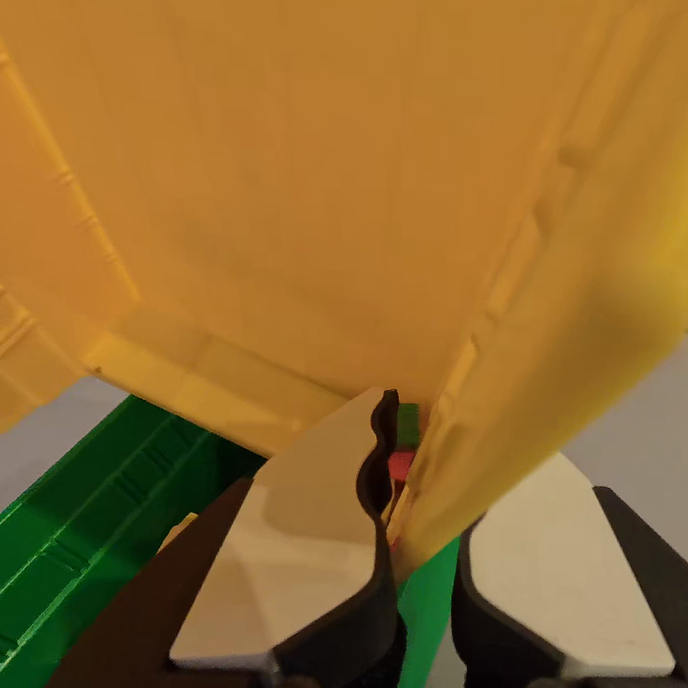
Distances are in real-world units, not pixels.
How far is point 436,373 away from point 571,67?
0.352 ft

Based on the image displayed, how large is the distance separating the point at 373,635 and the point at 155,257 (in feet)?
0.691

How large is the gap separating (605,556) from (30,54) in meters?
0.227

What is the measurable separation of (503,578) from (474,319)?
3.93 inches

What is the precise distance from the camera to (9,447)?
1.688ft

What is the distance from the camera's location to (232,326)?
245mm

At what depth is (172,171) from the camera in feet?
0.647

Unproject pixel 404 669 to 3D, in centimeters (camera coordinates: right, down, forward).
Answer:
(2.4, 13.0, 16.8)

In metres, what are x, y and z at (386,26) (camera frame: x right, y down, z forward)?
(0.012, -0.067, 0.121)

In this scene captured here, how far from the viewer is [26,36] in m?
0.192

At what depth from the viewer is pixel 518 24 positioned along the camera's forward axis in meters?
0.104

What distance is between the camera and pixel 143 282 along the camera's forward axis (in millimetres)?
262

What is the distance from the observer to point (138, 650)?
0.062 m

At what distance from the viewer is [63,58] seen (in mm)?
190
